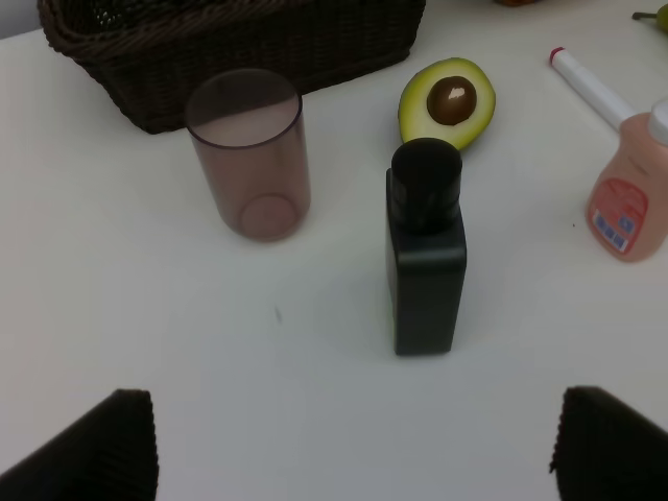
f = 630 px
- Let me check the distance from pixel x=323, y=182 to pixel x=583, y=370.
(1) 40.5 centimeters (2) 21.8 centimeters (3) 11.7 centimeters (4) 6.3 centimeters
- (2) 21.8 centimeters
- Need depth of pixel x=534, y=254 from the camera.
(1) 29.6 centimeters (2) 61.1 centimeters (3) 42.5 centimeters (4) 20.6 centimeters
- (3) 42.5 centimeters
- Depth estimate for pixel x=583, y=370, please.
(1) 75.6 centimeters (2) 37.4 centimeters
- (2) 37.4 centimeters
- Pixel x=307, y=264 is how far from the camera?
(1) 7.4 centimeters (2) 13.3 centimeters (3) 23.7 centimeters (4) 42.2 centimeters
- (4) 42.2 centimeters
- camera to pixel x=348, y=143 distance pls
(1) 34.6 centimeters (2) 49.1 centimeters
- (2) 49.1 centimeters
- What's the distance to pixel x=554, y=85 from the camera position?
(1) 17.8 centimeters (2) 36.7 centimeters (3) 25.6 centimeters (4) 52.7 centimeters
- (4) 52.7 centimeters
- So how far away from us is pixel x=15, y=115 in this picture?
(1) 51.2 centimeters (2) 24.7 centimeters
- (1) 51.2 centimeters
